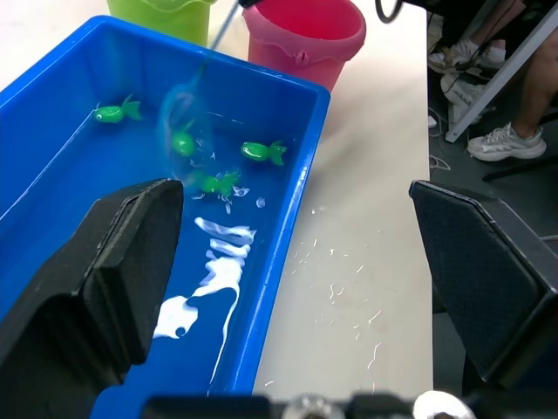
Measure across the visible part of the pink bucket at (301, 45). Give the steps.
Real span ≈ 9.3 cm
Edge pixels: (249, 45), (362, 45)
Span in the image = 362 - 249 = 113 px
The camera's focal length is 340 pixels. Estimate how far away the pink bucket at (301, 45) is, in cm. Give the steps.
Depth = focal length * real span / span in the image = 340 * 9.3 / 113 = 28.0 cm
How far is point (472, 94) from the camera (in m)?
1.282
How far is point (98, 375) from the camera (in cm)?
6.4
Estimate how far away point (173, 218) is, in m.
0.089
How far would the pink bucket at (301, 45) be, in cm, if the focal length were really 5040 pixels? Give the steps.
Depth = focal length * real span / span in the image = 5040 * 9.3 / 113 = 414.8 cm
